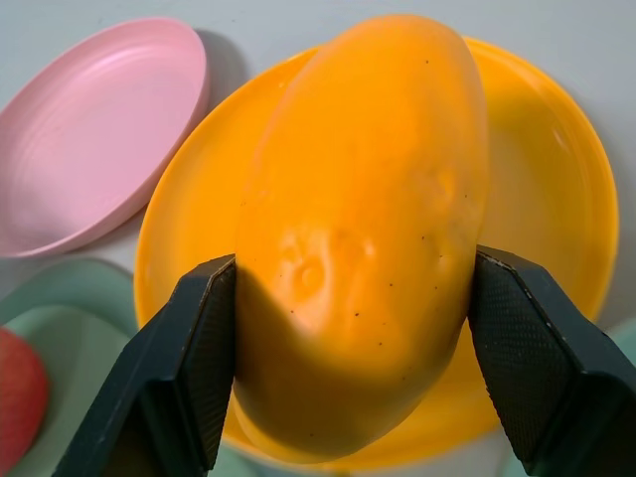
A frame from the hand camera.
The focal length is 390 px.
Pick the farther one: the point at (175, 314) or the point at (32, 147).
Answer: The point at (32, 147).
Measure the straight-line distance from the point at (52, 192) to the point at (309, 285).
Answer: 265 millimeters.
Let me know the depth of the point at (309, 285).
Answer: 74 millimeters.
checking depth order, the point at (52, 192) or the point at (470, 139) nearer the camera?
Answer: The point at (470, 139).
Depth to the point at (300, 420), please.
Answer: 78 millimeters.
